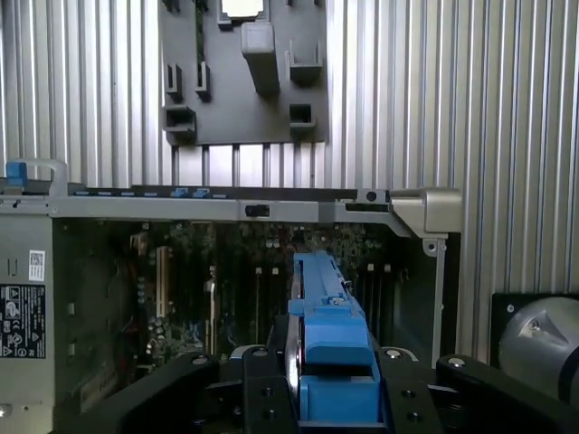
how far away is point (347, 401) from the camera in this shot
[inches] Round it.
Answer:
4
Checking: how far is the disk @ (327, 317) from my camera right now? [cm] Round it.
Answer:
12
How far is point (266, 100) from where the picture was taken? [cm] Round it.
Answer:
45
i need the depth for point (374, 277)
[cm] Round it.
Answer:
45
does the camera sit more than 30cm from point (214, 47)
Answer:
Yes.
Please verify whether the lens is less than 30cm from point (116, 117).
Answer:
No.
